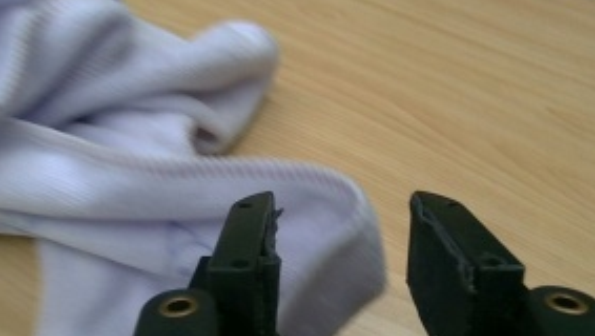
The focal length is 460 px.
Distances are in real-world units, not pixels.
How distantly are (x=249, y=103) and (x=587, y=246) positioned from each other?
7.14 inches

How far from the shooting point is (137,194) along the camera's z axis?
16.2 cm

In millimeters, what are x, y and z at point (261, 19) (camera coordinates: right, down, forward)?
(-24, -99, 315)

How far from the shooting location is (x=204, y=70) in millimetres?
211

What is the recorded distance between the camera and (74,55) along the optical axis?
182 millimetres

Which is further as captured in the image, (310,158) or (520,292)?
(310,158)

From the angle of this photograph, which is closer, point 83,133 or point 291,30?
point 83,133

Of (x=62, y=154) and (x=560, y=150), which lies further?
(x=560, y=150)

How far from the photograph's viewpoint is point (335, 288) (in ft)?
0.42

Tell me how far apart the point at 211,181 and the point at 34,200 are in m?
0.06

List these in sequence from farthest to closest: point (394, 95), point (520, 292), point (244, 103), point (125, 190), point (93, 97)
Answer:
point (394, 95), point (244, 103), point (93, 97), point (125, 190), point (520, 292)

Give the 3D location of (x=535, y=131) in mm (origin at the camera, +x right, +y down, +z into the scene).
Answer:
(142, -22, 271)

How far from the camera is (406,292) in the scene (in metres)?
0.19

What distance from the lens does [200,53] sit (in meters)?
0.21

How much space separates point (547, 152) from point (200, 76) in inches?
7.74

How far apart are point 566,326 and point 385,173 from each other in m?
0.17

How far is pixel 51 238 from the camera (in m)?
0.17

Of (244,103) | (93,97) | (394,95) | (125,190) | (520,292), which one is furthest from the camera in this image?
(394,95)

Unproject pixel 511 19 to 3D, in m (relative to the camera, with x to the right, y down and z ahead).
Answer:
(0.166, -0.114, 0.357)

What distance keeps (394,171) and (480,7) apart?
204mm

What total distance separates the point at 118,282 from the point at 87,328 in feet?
0.07

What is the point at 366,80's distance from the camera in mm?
284

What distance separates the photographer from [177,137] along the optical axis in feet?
0.62
